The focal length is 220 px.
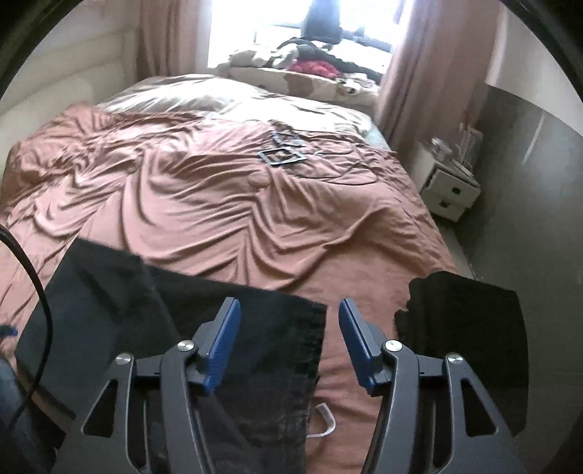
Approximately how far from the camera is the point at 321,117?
1036mm

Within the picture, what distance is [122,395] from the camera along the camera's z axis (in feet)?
0.148

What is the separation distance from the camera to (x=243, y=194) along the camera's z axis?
1.640 feet

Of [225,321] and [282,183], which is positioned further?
[282,183]

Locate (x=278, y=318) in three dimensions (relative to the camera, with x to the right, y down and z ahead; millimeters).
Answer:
(-13, 90, 280)

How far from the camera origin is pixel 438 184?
3.738 feet

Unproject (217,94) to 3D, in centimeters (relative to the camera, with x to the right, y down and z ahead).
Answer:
(-33.6, -71.4, 86.1)

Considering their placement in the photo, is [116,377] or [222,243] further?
[222,243]

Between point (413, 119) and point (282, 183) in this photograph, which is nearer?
point (282, 183)

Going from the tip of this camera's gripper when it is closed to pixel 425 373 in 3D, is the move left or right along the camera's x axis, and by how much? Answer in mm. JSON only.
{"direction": "right", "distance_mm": 48}

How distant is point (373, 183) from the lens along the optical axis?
60.2 cm

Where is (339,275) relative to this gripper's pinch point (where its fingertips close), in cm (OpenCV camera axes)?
(8.8, 1.2, 26.6)

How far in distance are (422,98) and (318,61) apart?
2.465 ft

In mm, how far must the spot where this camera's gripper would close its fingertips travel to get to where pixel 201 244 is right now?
309

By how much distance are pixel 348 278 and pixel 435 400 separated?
0.341m

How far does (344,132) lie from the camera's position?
0.913 meters

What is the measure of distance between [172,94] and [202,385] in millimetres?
1235

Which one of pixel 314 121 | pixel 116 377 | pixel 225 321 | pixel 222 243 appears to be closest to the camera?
pixel 116 377

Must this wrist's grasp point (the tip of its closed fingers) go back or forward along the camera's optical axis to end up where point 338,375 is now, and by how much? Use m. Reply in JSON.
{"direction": "forward", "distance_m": 0.146}

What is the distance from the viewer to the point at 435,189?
1.166 metres

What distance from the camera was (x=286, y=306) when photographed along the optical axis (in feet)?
0.964

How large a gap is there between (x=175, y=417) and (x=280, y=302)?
0.256 metres

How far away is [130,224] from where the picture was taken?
0.393 metres

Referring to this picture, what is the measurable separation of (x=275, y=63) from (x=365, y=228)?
1.376 m

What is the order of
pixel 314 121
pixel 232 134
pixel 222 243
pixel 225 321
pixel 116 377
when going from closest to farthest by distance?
pixel 116 377 < pixel 225 321 < pixel 222 243 < pixel 232 134 < pixel 314 121

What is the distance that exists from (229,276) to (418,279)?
0.344m

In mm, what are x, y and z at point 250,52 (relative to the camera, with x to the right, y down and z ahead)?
(-264, -1343, 1134)
